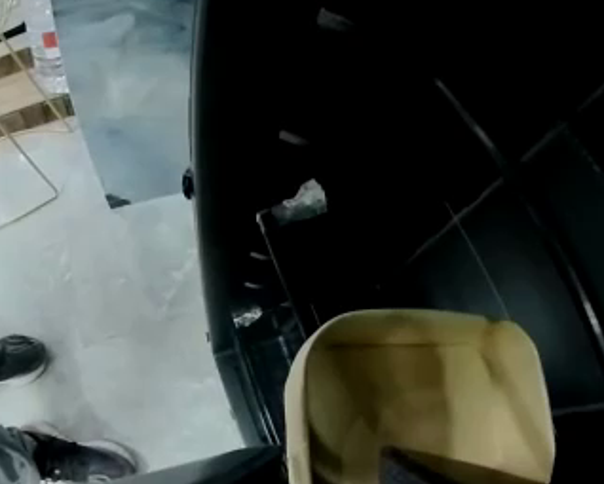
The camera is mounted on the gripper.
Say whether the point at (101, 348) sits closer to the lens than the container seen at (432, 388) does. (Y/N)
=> N
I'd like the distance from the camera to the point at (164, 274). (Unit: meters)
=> about 0.758 m
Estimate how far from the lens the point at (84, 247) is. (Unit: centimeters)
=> about 73.7 cm
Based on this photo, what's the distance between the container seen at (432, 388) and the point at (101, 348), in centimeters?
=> about 76.6 cm
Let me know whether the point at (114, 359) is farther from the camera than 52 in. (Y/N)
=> N
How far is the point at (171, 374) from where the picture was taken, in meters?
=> about 0.617 m
